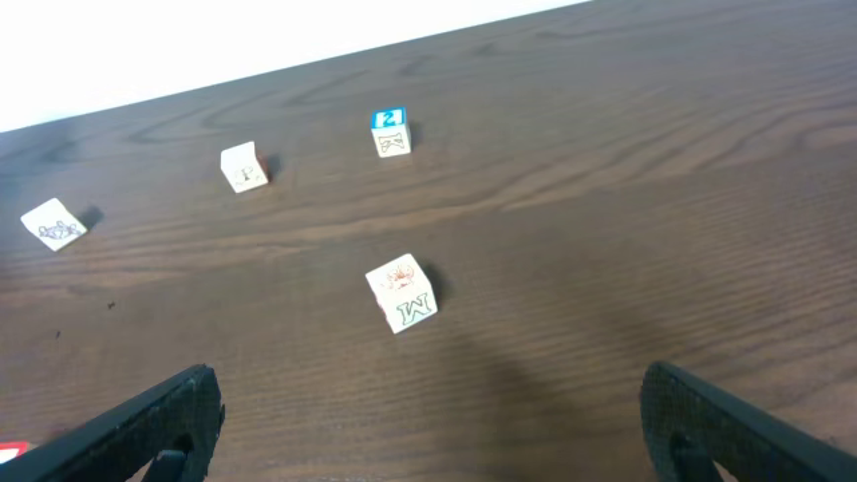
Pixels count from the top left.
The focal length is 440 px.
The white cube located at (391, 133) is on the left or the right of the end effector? left
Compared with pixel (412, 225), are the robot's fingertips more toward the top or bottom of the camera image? bottom
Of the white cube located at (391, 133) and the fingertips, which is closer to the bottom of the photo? the fingertips
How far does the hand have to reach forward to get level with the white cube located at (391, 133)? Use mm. 304 millimetres
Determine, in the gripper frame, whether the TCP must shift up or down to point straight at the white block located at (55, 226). down
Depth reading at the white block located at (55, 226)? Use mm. 372 millimetres
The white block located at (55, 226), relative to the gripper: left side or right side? left
